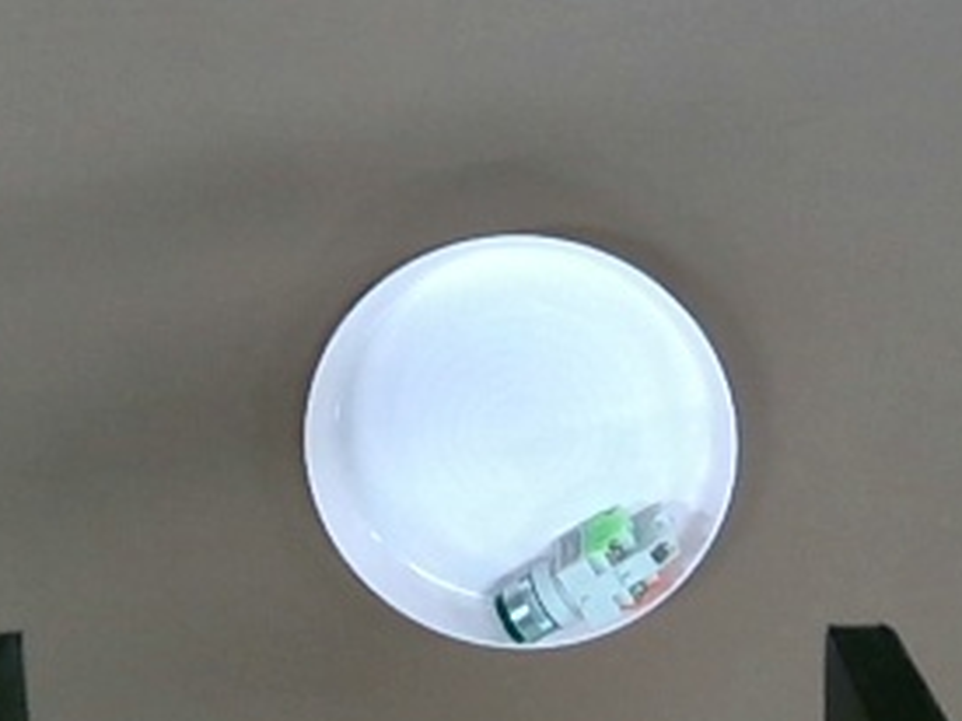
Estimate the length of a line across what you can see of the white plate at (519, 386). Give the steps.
Actual size ≈ 18.3 cm
Edge pixels: (315, 502), (719, 364)
Apparent size = √((719 − 315)² + (502 − 364)²) = 427 px
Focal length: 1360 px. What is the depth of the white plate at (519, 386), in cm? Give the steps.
Distance from the camera = focal length × actual size / apparent size = 1360 × 18.3 / 427 = 58.3 cm
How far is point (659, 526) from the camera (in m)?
0.581
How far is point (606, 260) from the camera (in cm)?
56.6
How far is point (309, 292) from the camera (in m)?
0.588
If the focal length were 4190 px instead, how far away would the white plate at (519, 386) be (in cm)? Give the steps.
Distance from the camera = focal length × actual size / apparent size = 4190 × 18.3 / 427 = 179.6 cm
